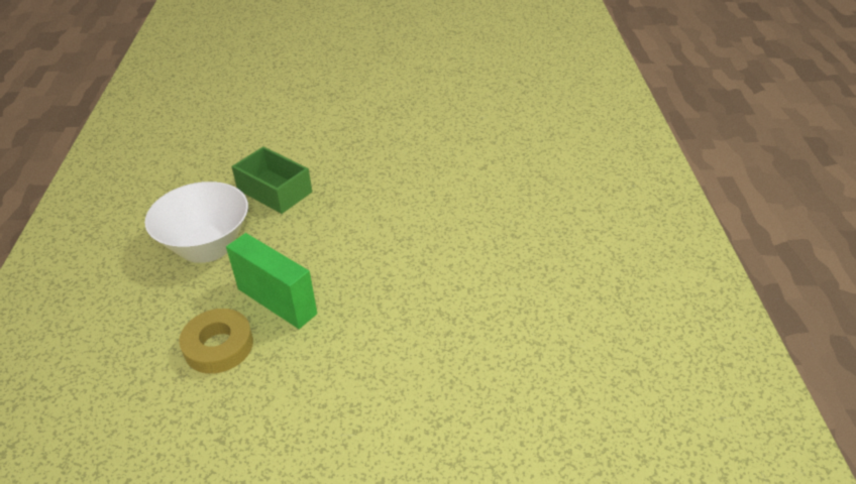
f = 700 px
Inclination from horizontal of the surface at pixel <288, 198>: 90°
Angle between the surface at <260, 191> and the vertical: 0°
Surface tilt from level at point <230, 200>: 63°
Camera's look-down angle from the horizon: 42°
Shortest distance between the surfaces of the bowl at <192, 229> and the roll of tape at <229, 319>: 7.7 cm
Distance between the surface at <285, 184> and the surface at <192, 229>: 12.5 cm
